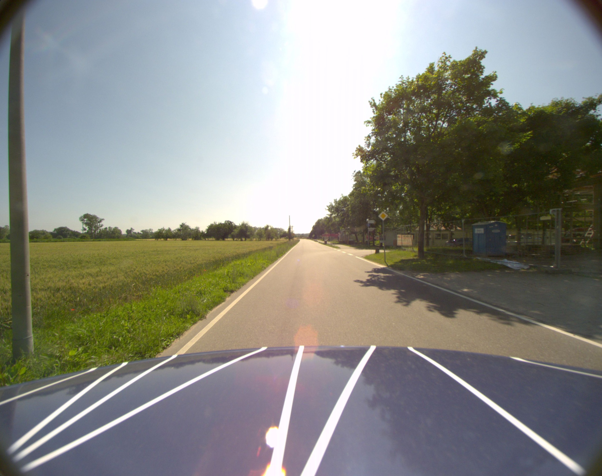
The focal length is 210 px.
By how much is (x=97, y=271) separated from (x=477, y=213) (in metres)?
23.4

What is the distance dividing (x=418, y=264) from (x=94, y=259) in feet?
57.9

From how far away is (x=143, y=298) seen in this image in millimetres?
4755

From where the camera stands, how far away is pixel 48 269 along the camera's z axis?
27.8 feet

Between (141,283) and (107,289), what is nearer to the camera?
(107,289)

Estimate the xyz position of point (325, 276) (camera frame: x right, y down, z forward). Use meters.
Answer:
(1.02, 1.56, 9.24)

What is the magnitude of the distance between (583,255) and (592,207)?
15.1 ft

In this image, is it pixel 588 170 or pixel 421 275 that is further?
pixel 588 170

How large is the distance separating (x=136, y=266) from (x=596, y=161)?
22763 mm

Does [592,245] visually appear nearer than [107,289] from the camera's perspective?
No

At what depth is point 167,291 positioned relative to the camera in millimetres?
6597

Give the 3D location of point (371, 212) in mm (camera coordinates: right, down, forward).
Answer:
(13098, -5285, 39824)

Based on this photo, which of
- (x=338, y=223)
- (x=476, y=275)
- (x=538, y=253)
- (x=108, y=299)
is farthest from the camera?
(x=338, y=223)

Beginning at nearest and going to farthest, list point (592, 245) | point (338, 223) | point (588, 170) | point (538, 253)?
point (588, 170), point (538, 253), point (592, 245), point (338, 223)

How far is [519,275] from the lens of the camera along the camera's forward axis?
7.40 m

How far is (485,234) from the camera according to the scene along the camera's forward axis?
13.0 m

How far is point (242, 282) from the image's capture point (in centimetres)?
784

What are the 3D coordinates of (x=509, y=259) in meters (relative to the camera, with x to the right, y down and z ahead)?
(12.61, 1.13, 12.83)

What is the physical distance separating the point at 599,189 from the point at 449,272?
618 inches

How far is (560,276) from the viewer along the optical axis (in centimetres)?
660

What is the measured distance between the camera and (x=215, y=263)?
10.6 m

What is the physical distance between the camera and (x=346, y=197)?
175 ft

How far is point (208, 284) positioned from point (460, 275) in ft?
30.3
